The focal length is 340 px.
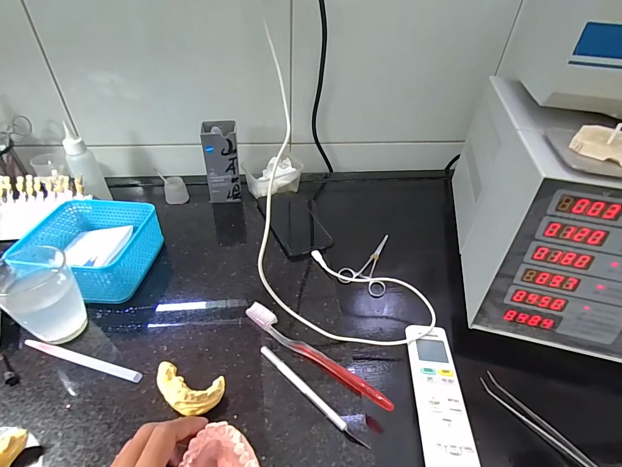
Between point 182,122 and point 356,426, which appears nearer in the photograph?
point 356,426

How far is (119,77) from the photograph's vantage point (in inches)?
30.52

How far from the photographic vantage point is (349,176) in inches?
28.38

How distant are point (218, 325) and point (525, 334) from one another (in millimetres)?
357

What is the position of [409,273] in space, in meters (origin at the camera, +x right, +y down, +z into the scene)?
(0.154, 0.062, 0.525)

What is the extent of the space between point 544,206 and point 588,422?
46.3 cm

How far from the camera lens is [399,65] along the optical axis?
2.473 feet

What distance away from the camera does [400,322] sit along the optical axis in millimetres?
438

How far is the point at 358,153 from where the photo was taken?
2.502ft

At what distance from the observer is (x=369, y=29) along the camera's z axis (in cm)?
72.0

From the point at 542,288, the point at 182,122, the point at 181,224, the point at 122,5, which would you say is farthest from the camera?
the point at 182,122

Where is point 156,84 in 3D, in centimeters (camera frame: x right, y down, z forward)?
(-39.1, -37.7, 85.1)

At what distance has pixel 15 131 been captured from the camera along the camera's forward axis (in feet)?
1.808

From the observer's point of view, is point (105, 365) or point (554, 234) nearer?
point (554, 234)

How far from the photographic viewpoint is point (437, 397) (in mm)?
339

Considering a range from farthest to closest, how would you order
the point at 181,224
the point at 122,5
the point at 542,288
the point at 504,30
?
the point at 122,5 > the point at 504,30 > the point at 181,224 > the point at 542,288

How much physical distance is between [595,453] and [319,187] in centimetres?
66.3

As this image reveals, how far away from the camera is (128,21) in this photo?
0.770m

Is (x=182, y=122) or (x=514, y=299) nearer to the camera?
(x=514, y=299)

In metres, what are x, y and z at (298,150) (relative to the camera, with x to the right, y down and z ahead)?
(-0.027, -0.173, 0.704)

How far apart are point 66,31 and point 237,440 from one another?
0.792 metres

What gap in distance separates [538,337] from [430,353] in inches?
5.00

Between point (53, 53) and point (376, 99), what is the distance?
66.0cm
